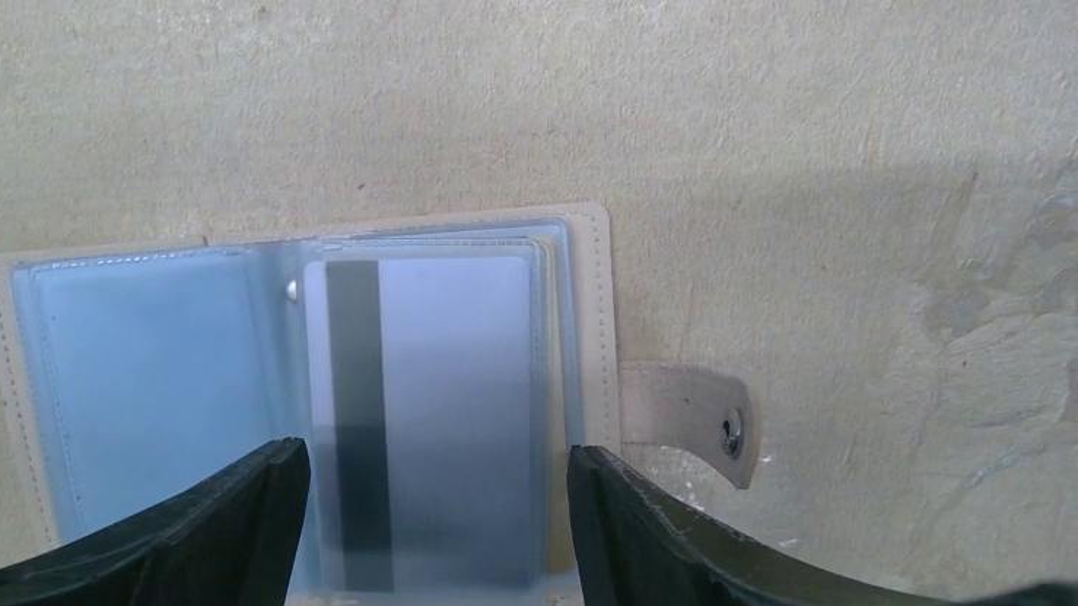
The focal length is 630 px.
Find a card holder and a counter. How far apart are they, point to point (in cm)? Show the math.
Card holder: at (133, 380), depth ≈ 16.2 cm
Counter: at (789, 146), depth ≈ 15.4 cm
Gap in the image plane ≈ 17.6 cm
Depth gap = 16.2 - 15.4 = 0.8 cm
Distance = sqrt(gap in the image plane^2 + depth gap^2) = sqrt(17.6^2 + 0.8^2) = 17.6 cm
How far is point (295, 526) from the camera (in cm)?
13.9
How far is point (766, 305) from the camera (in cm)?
16.1
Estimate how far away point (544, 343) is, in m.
0.155
